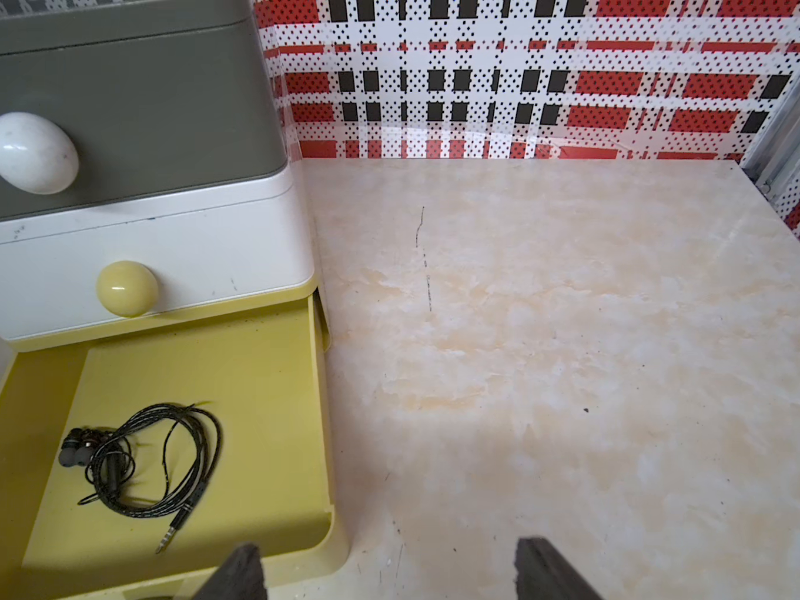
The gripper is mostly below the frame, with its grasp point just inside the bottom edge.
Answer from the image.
Prompt: Would moving the gripper 27 cm in its pointing direction leave it still before the yellow knob located at (x=126, y=280)? Write 1 for yes and 0 for no.
Response: 0

Prompt: Left or right of the claw is the pulled-out mustard plastic bottom tier located at (x=36, y=565)? Reply in plain English.
Response: Left for the pulled-out mustard plastic bottom tier located at (x=36, y=565).

Prompt: What's the image-vertical offset of the yellow knob located at (x=126, y=280) from the gripper's line in the wrist camera? Round it. Answer in a sentence.
Response: Nudge it 2 cm up.

